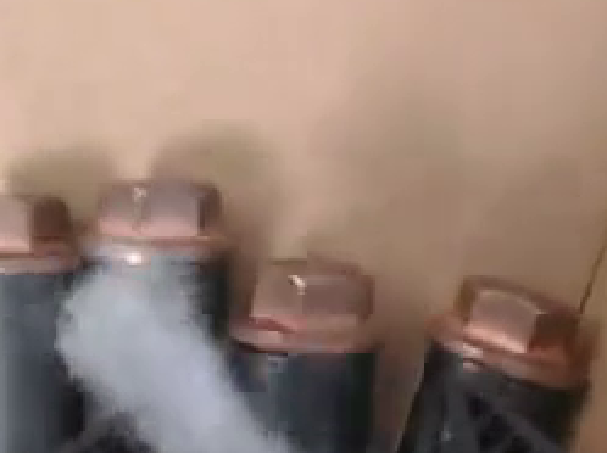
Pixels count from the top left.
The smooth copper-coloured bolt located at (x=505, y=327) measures 1.1 cm across.
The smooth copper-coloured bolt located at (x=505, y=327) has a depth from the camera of 13.6 cm.
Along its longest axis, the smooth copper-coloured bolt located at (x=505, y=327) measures 1.7 cm.
